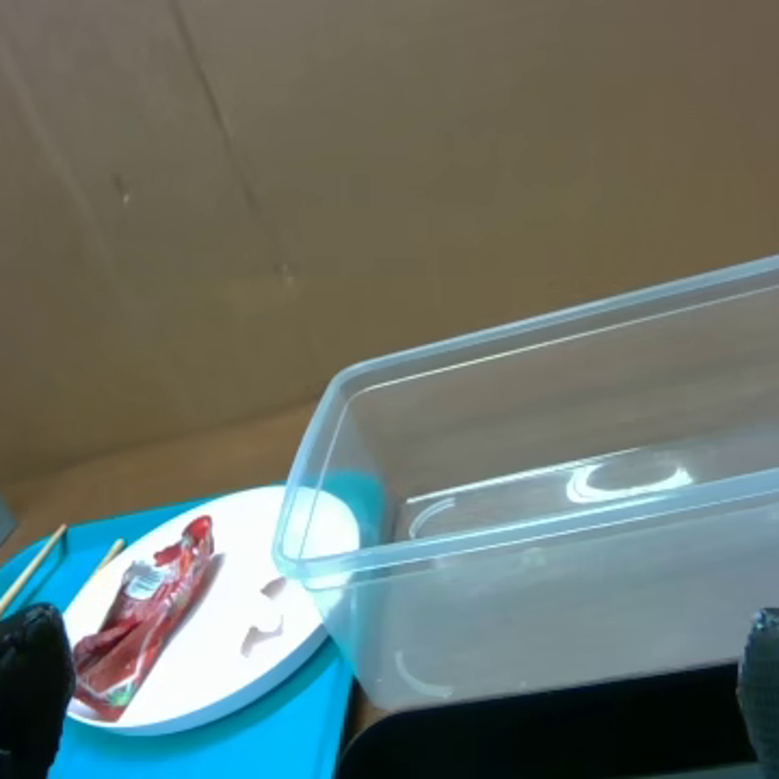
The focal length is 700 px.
Is the red wrapper inside a full-height crop that spans from the image's left edge to the gripper?
1: yes
2: no
=> 1: yes
As the wrist camera sees it, which direction, left or right, takes the gripper away from contact with the red wrapper?
1: right
2: left
=> 1: right
